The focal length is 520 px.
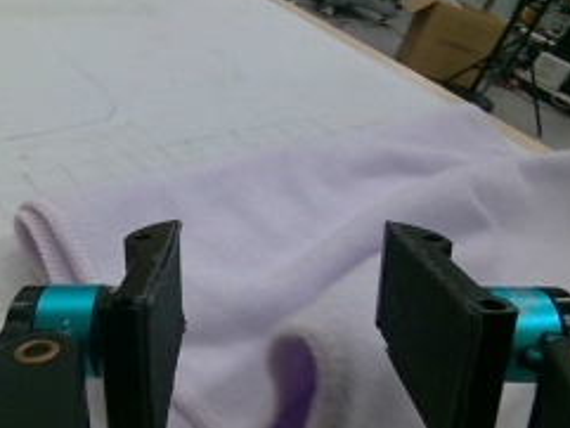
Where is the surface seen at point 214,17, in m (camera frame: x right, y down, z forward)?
(-0.071, -0.192, 0.508)

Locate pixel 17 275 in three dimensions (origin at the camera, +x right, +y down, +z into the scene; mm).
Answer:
(-102, 23, 185)

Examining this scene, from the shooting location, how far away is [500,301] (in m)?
0.08

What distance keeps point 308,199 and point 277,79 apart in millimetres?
191

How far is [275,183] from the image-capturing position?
26.7cm

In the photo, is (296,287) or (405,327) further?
(296,287)

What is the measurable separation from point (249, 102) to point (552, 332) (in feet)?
1.04

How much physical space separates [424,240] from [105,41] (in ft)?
1.16

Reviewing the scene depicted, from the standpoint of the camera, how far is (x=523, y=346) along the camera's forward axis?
0.263 feet

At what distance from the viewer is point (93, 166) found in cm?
25.5

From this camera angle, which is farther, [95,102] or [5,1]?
[5,1]

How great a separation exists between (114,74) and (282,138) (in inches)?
4.80

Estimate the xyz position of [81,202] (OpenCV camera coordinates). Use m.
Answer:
(-0.083, -0.005, 0.201)

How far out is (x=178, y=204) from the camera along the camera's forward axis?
0.23 meters

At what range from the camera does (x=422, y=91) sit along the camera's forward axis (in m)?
0.53

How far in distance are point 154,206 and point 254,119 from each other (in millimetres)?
156

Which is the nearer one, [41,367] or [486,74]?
[41,367]

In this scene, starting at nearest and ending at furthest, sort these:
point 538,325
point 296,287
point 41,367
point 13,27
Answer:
point 41,367
point 538,325
point 296,287
point 13,27

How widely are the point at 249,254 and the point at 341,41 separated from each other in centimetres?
44.3

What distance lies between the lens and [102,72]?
0.34 metres

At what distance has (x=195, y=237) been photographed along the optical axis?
0.695 ft

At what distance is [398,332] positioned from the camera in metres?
0.10

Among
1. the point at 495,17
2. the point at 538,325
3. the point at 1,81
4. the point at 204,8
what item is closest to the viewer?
the point at 538,325
